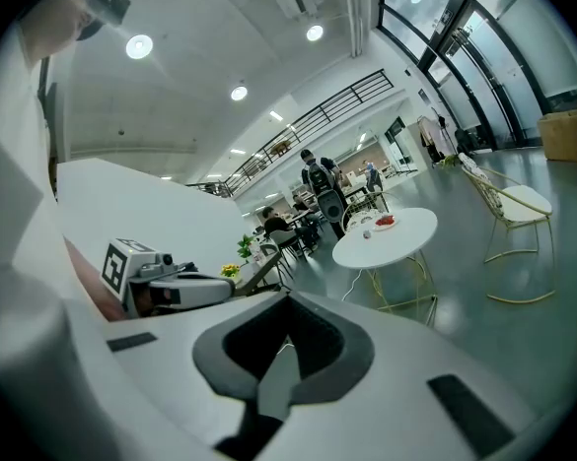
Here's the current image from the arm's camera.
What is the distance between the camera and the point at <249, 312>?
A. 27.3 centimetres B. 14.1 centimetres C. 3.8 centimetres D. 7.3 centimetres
D. 7.3 centimetres
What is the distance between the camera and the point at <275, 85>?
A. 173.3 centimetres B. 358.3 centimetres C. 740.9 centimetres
B. 358.3 centimetres
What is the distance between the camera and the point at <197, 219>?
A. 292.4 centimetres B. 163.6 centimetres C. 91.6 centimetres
A. 292.4 centimetres
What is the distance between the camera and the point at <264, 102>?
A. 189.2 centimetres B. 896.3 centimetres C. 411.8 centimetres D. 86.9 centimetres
C. 411.8 centimetres
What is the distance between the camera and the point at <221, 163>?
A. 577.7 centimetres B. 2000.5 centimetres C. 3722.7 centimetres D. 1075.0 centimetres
A. 577.7 centimetres
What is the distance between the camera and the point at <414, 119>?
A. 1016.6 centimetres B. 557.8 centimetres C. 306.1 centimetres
C. 306.1 centimetres
